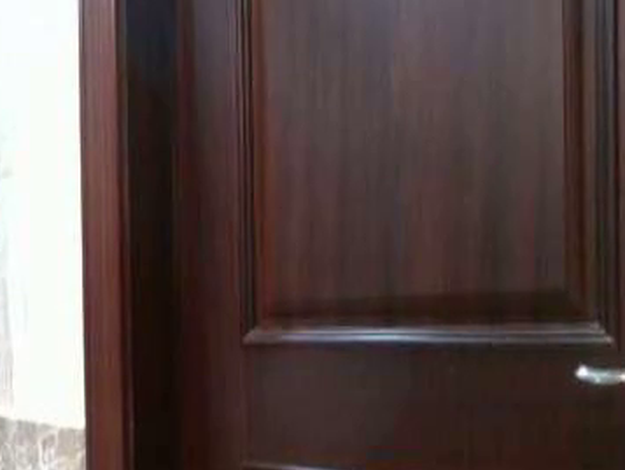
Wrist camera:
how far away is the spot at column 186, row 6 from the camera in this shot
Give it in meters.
0.831 m.

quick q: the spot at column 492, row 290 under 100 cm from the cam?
Yes.

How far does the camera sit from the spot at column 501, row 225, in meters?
0.636 m.

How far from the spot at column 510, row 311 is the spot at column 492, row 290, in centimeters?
2.4 cm.

